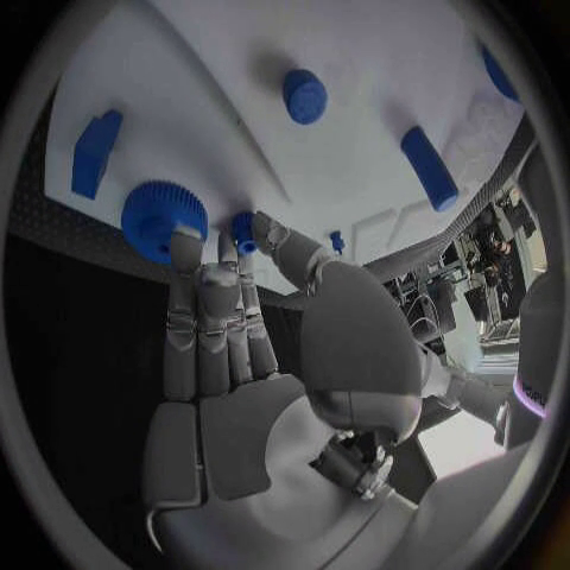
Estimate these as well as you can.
Farther one, the blue toothed gear at 163,219 or pixel 406,255?
A) the blue toothed gear at 163,219
B) pixel 406,255
Answer: B
Depth reading at pixel 151,222? No need to be exact.
Answer: 3 in
distance from camera to pixel 353,189?
A) 4 in
B) 8 in
C) 2 in
Answer: A
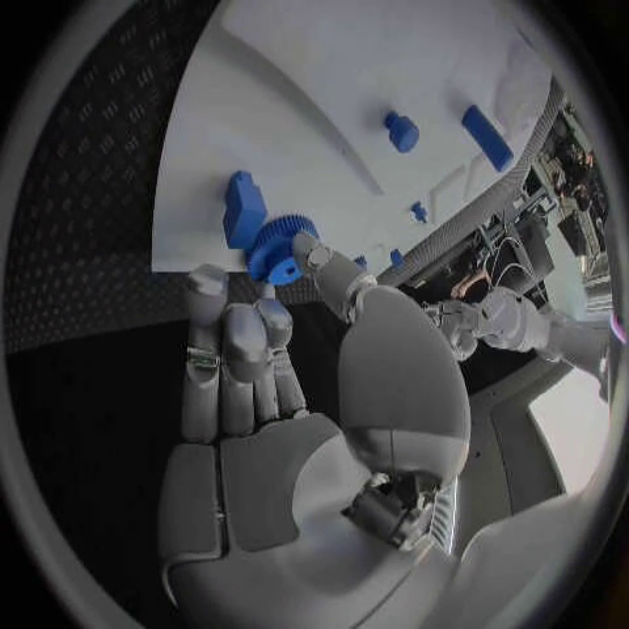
Farther one, the blue block at 241,206 or pixel 296,224?
A) the blue block at 241,206
B) pixel 296,224
Answer: B
Depth reading at the gear at 275,245?
A) 8 in
B) 13 in
C) 3 in
D) 5 in
Answer: D
distance from camera to pixel 438,159?
A) 2 in
B) 4 in
C) 1 in
D) 9 in
Answer: B
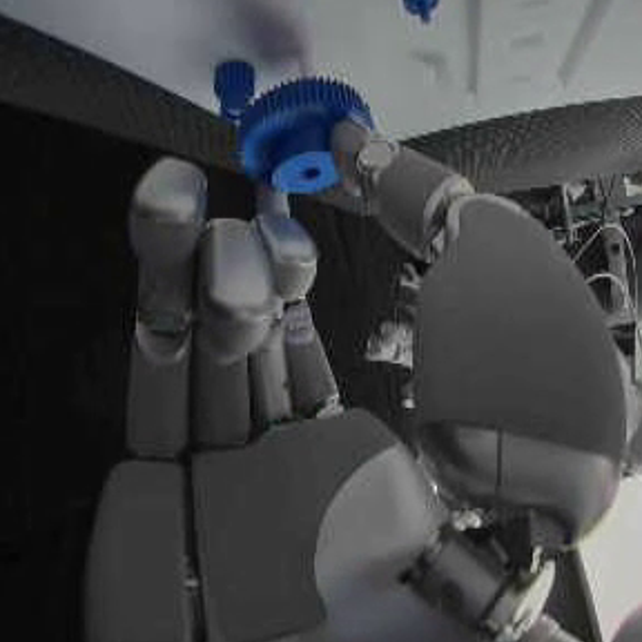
Farther one, pixel 513,85 or pixel 337,36?
A) pixel 513,85
B) pixel 337,36
Answer: A
Depth reading at the blue gear at 306,134?
A) 9 in
B) 2 in
C) 4 in
D) 1 in
Answer: C
distance from camera to pixel 377,7?
A) 4 in
B) 8 in
Answer: A
